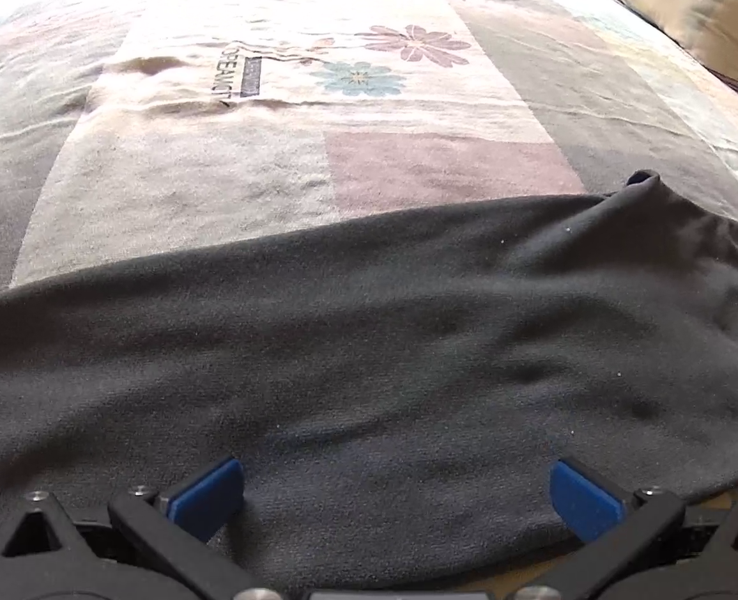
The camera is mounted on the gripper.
Ranking point x=184, y=407 and point x=215, y=146 by depth, the farther comes out as point x=215, y=146.
Ranking point x=699, y=487 and point x=230, y=214 by depth, the farther comes out as point x=230, y=214.
Ranking point x=91, y=106 and point x=197, y=356 by depth, the farther comes out as point x=91, y=106.
The actual distance between point x=197, y=356 and point x=215, y=146 is close to fifteen centimetres.
Along the camera's viewing axis, point x=308, y=176 is twenty-six centimetres out.
From point x=230, y=214 to point x=91, y=106 it is seventeen centimetres.
